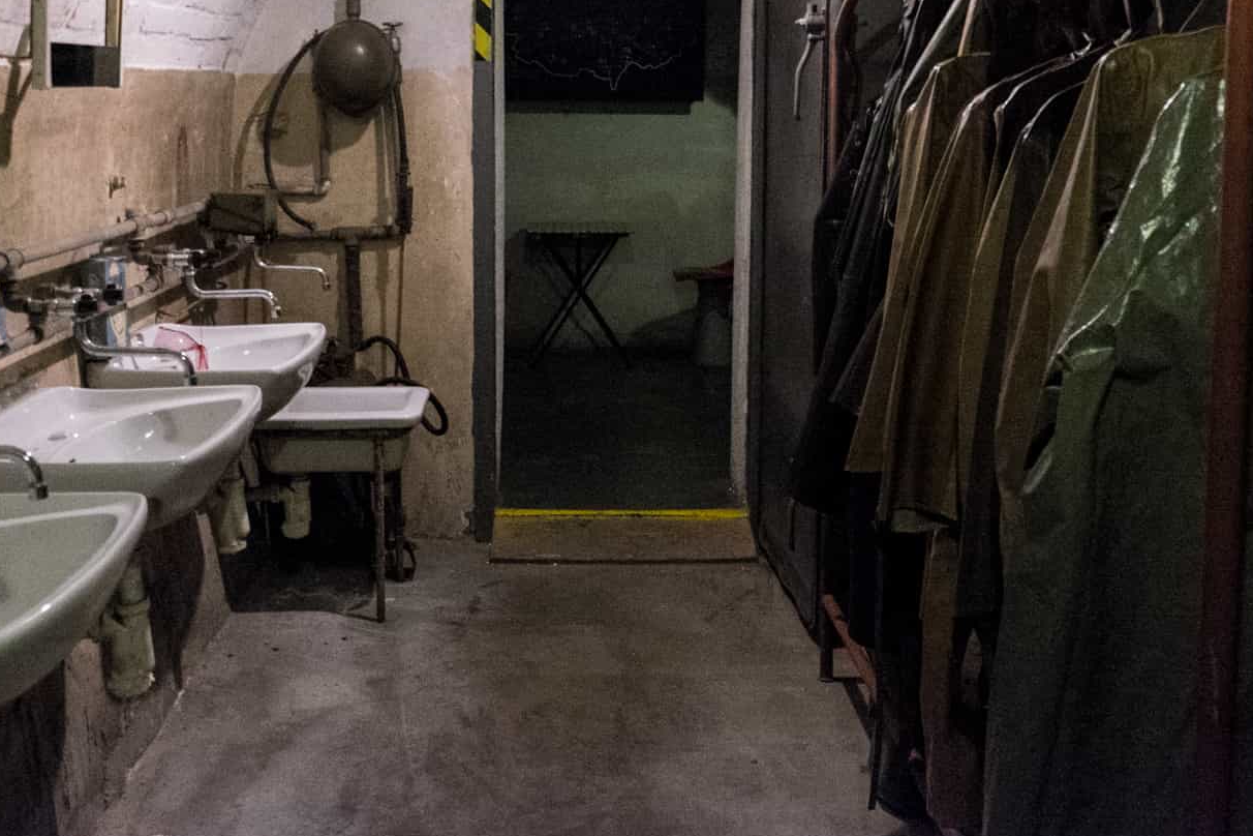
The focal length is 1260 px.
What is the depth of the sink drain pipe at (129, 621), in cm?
285.0
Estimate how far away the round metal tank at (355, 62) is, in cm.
428.1
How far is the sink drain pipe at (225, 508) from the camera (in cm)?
348.8
